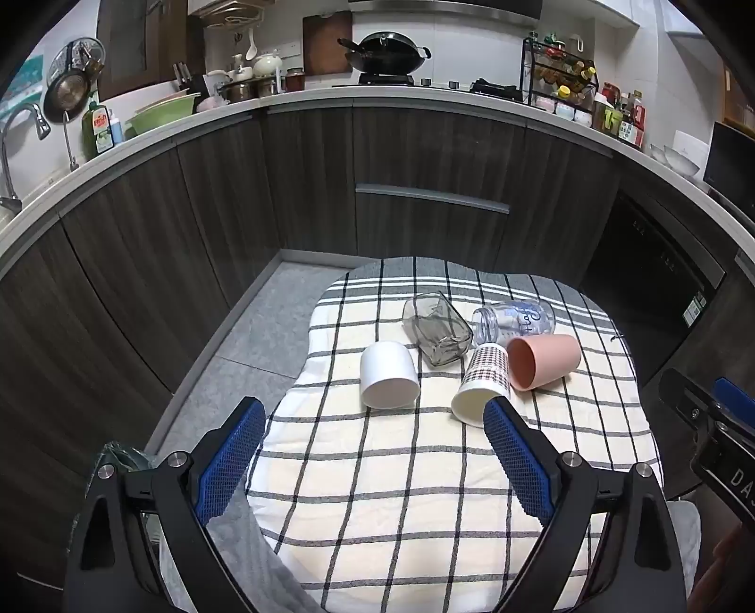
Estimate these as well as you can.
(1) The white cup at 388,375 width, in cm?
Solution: roughly 6.6cm
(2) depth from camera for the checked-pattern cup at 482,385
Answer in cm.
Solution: 29.8cm.
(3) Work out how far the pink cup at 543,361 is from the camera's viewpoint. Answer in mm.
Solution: Somewhere near 323mm.
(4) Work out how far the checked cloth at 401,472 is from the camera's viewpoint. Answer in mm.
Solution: Its depth is about 294mm.
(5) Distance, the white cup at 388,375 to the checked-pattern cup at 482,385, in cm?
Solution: roughly 10.4cm
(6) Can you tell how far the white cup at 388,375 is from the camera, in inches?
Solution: 12.2in from the camera.
